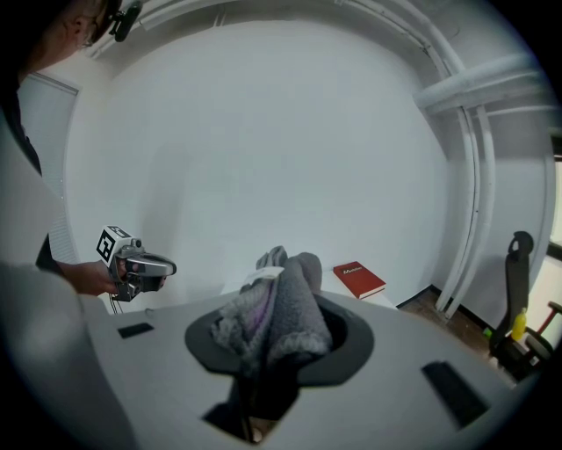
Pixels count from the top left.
(1) Guess how far pixel <393, 255> is from the lens. (Unit: centimetres) Return JSON.
Solution: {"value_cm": 81.3}
(2) Give an estimate of the distance between pixel <393, 255> and pixel <391, 188>. (Unit: centimetres) Return JSON.
Solution: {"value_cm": 50.0}
(3) How far back from the lens is pixel <240, 275> (centimetres)? Return JSON.
Solution: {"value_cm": 70.9}
(4) Please report the distance between the lens and pixel <233, 289>. (Unit: centimetres) Return JSON.
Solution: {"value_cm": 67.1}
(5) Would you say pixel <281, 151> sits under 77 cm away from the camera? Return JSON.
Solution: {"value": true}
(6) At what distance from the camera does pixel <240, 232> appear (centimetres)? Return JSON.
Solution: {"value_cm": 65.8}
